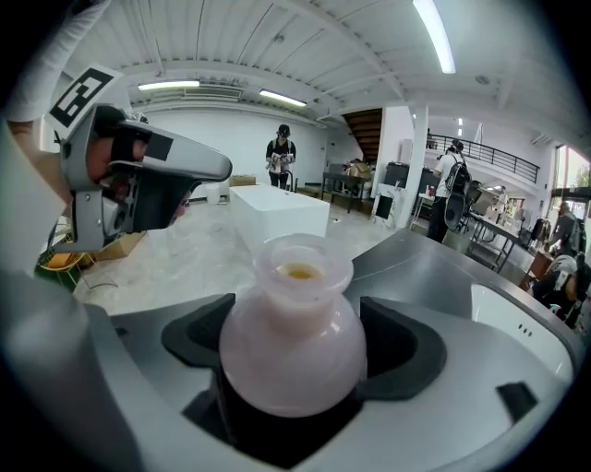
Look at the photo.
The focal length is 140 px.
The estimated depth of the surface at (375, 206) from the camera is 2499 mm.
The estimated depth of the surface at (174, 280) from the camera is 992 mm.
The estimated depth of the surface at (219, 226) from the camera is 2089 mm.
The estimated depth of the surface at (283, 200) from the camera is 1357 mm.
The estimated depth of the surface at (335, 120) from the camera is 3678 mm.
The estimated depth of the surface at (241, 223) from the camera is 1617 mm.
